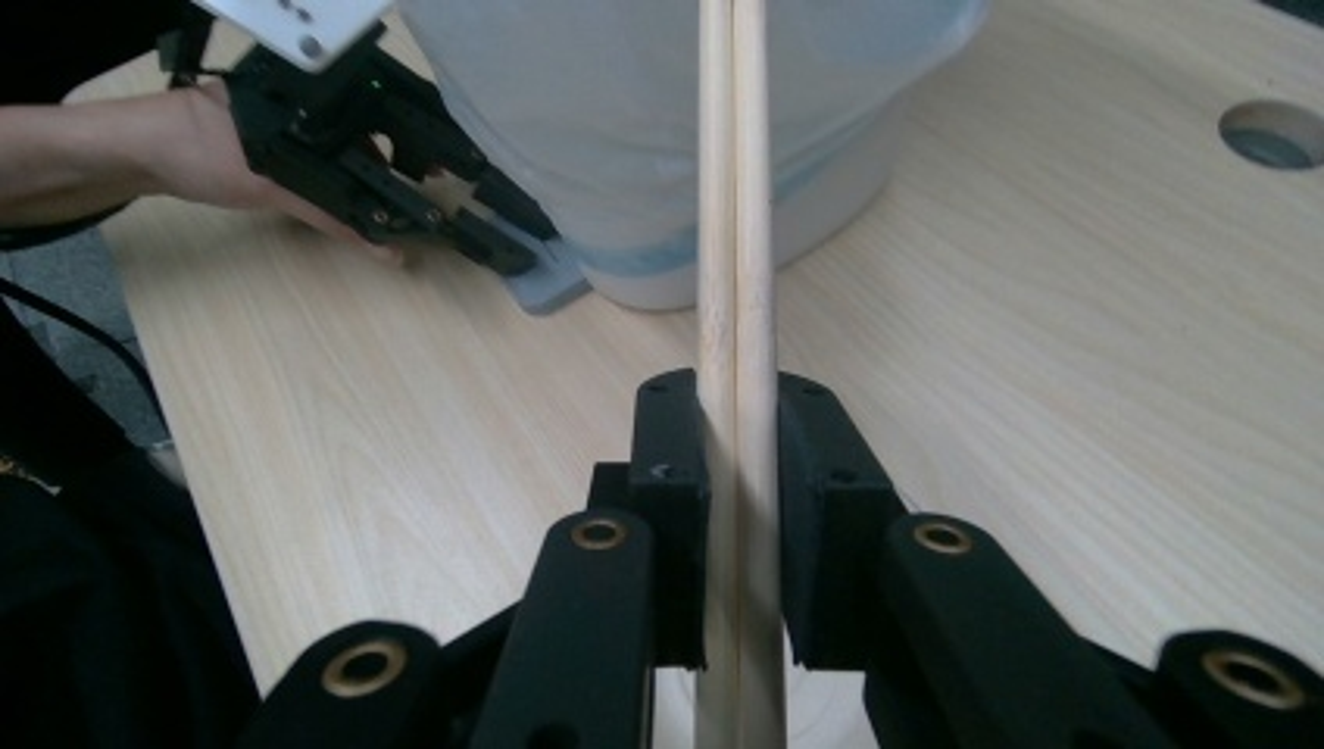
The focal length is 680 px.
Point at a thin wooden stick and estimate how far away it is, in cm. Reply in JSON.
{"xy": [741, 681], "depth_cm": 8.3}
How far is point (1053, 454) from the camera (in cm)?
26.6
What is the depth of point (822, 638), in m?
0.076
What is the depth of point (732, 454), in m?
0.092
